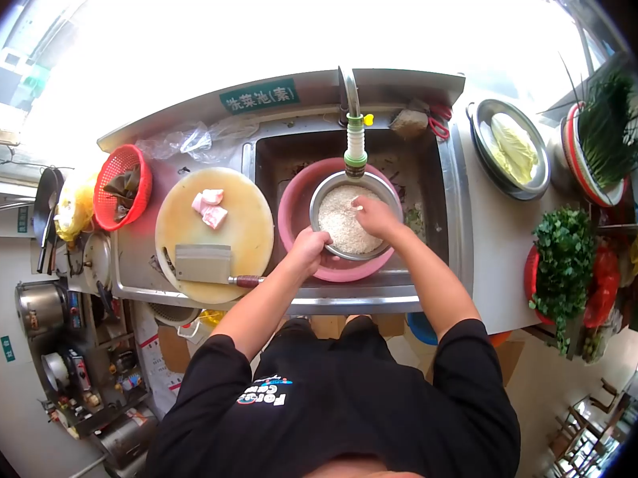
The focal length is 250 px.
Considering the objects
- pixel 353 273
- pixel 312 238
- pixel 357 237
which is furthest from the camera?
pixel 353 273

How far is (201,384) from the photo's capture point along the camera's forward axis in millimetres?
259

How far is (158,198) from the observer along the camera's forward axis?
2.210 feet

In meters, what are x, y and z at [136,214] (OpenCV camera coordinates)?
(-0.548, -0.078, 0.593)

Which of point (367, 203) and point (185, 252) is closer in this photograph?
point (367, 203)

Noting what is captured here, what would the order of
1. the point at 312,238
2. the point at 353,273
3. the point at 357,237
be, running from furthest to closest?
1. the point at 353,273
2. the point at 357,237
3. the point at 312,238

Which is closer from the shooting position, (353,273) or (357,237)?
(357,237)

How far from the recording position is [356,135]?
0.379m

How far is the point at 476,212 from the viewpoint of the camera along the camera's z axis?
0.560 m

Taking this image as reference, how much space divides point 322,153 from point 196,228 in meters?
0.662

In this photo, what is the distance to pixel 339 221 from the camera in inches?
22.36

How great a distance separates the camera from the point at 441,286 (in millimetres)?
353

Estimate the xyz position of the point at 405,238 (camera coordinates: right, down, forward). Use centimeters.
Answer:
(15.2, -0.1, 41.6)

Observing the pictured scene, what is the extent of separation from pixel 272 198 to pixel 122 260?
590mm

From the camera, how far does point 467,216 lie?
0.563 meters

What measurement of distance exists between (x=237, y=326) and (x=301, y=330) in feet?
1.359

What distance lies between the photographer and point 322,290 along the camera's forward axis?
2.156 ft

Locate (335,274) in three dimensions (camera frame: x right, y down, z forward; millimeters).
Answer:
(46, 101, 692)

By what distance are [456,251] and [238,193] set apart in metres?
0.581

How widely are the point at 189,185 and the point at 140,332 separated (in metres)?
1.647

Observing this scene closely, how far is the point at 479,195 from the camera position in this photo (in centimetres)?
56.0

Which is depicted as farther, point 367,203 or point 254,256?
point 254,256

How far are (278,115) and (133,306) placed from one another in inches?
72.23
